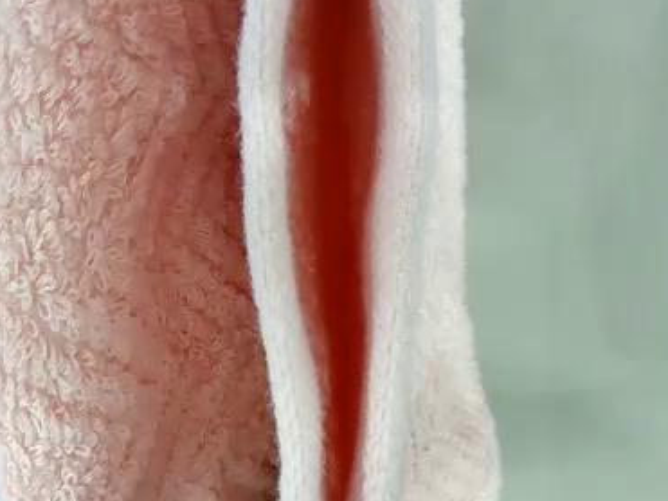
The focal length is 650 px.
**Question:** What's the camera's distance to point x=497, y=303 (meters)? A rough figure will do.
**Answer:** ~0.48 meters

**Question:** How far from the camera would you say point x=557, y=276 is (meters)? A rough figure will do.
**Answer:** ~0.47 meters

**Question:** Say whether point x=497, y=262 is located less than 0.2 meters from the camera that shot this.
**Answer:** no

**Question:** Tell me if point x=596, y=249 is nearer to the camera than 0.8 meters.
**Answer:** yes

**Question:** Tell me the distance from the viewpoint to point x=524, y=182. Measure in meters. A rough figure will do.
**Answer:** ~0.46 meters

